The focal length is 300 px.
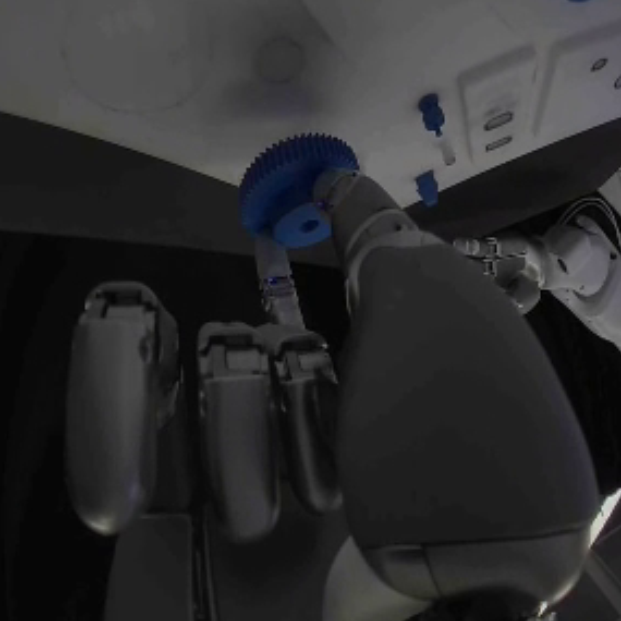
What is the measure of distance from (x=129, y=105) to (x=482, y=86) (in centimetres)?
20.3

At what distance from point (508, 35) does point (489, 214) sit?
15.79 inches

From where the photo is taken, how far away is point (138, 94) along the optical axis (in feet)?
0.376

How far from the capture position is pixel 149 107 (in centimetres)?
12.5

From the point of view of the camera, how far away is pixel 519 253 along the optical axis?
33.5 centimetres

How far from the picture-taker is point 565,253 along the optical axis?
0.293 meters

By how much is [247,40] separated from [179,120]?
0.182ft

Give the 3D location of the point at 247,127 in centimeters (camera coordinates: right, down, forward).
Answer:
(-4.0, -8.7, 16.1)

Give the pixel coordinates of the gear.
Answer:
(290, 188)

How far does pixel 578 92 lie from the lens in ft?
0.468

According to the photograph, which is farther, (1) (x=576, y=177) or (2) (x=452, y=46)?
(1) (x=576, y=177)

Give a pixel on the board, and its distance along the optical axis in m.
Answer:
(166, 33), 0.093 m

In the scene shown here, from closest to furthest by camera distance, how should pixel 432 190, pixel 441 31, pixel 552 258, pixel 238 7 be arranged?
1. pixel 238 7
2. pixel 441 31
3. pixel 432 190
4. pixel 552 258

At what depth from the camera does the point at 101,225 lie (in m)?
0.207

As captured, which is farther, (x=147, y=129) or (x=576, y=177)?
(x=576, y=177)

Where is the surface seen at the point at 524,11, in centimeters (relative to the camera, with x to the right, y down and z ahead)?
(11.0, -12.9, 9.6)

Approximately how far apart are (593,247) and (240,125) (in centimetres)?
45.1

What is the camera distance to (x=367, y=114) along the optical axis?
0.561ft

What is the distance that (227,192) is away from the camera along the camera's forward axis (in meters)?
0.222
